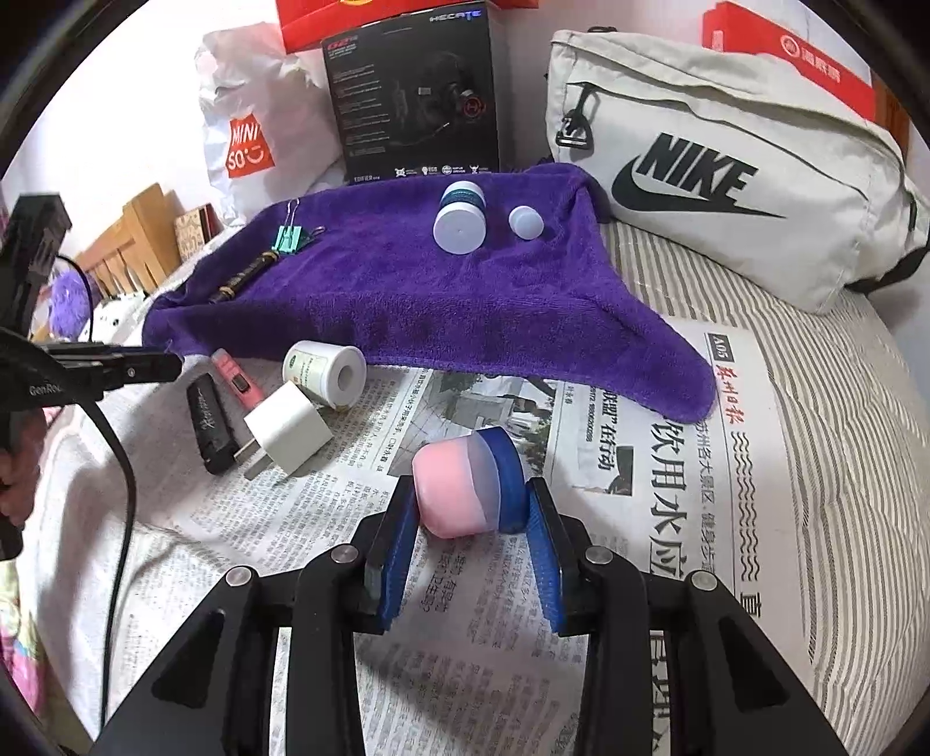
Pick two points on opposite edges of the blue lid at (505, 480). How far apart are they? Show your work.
Actual span ~ 3.7 cm
Endpoints: (494, 427), (517, 532)
Span in the image = sqrt((517 - 494)**2 + (532 - 427)**2) = 107 px
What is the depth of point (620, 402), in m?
0.150
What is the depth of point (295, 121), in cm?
30.4
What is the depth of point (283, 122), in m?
0.293
